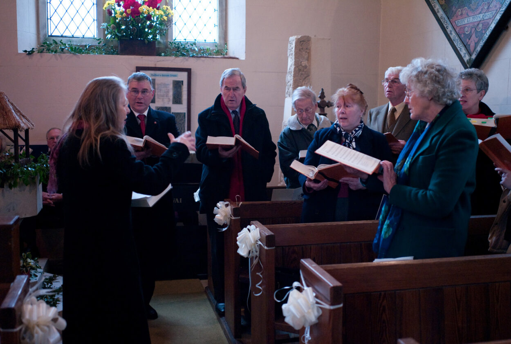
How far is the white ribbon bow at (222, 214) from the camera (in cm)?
346.7
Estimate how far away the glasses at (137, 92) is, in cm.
347.2
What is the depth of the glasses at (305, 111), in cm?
395.4
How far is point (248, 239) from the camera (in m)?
2.660
